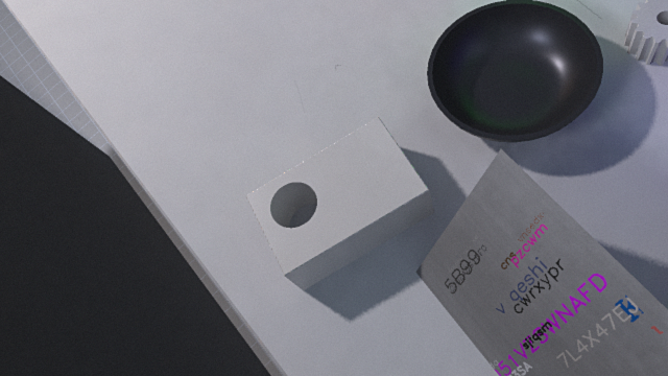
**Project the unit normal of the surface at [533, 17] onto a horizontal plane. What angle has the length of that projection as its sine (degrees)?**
~63°

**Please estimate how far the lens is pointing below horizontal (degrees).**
~62°

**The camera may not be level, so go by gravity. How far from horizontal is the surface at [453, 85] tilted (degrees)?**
~42°

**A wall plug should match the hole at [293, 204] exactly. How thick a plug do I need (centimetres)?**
~2.7 centimeters

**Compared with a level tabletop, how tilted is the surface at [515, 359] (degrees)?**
~51°

